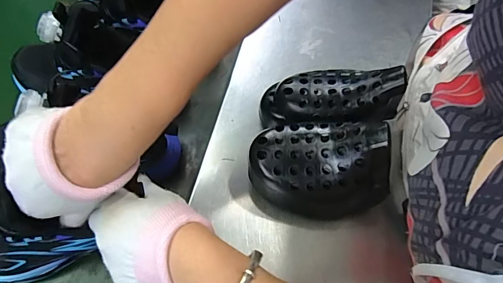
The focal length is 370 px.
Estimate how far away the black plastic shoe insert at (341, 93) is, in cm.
38.4
